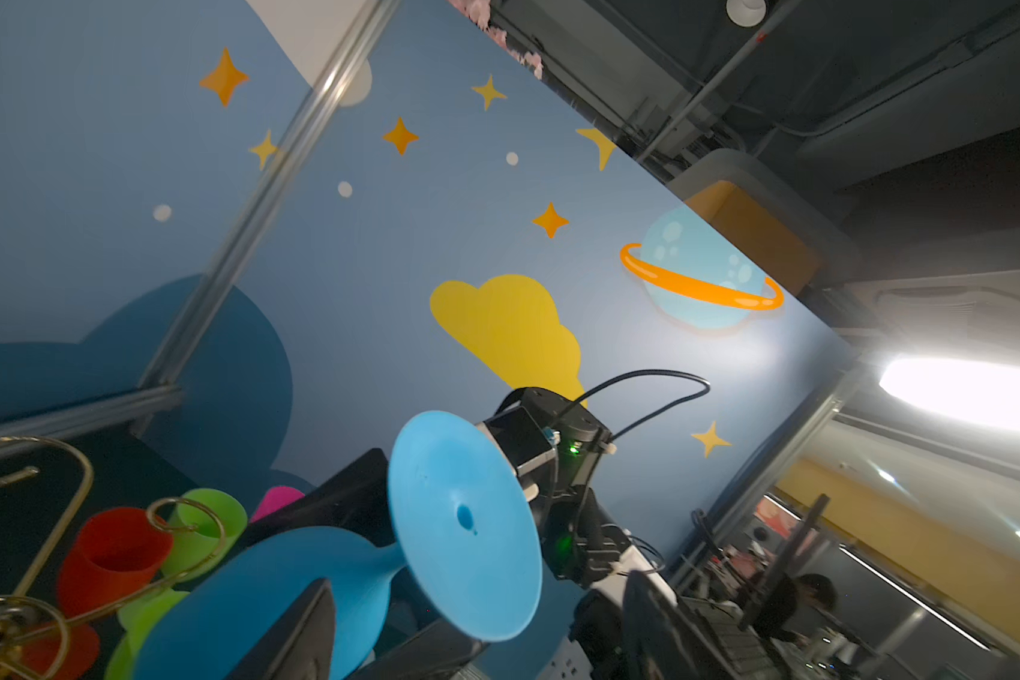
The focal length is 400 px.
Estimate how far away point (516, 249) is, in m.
0.745
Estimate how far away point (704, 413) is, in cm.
79.3
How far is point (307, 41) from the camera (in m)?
0.591
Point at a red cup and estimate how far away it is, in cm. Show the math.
Position in the image: (93, 568)
Edges: (92, 517), (126, 595)
Size in pixels = √((126 - 92)² + (595 - 517)²) = 85 px
True size ≈ 8.6 cm
Distance from the camera = focal length · true size / size in pixels = 400 · 8.6 / 85 = 40.5 cm
